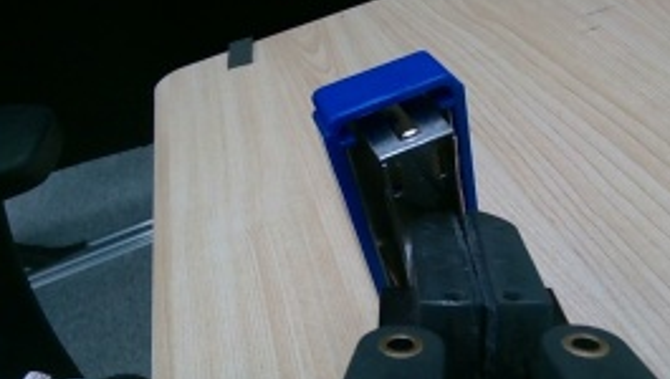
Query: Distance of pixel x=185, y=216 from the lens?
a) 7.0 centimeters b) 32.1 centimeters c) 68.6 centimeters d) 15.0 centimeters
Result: b
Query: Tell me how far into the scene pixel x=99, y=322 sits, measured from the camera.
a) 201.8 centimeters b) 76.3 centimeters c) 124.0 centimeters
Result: c
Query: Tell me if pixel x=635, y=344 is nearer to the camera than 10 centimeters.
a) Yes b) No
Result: b
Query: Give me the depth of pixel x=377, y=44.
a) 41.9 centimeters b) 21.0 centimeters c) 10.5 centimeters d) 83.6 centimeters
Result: a
